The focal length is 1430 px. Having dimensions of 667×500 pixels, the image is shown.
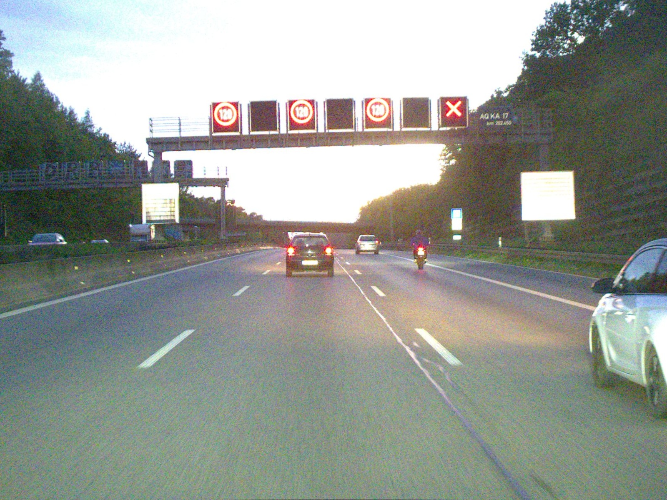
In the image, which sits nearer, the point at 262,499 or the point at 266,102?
the point at 262,499

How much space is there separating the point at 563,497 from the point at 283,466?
1922 mm

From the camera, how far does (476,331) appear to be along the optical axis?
71.9 ft

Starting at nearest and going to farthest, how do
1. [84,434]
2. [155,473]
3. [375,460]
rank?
[155,473] < [375,460] < [84,434]

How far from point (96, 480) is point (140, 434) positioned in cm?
200

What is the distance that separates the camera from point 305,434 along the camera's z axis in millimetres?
10888

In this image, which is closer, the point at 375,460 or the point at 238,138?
the point at 375,460

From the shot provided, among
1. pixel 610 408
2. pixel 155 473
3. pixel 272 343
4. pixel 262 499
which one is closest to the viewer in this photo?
pixel 262 499

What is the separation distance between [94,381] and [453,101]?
57890 millimetres

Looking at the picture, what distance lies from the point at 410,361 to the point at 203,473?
8105mm

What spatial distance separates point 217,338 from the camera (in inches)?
794

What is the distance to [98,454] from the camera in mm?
9791

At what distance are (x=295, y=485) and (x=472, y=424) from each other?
321 centimetres

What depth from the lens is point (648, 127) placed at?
67069 mm

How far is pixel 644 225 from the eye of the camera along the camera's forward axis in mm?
63925

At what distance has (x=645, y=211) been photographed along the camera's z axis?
64322mm

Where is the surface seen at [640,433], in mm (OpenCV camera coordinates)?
(2350, 1393, 10934)

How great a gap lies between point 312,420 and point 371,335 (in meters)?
9.02

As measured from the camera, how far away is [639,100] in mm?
70661

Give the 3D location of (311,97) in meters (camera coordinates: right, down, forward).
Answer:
(-1.10, -7.59, 71.53)

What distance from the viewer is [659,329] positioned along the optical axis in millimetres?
11473

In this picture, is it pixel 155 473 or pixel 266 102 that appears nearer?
pixel 155 473

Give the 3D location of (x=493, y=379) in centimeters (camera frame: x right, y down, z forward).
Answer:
(165, 133, 1478)
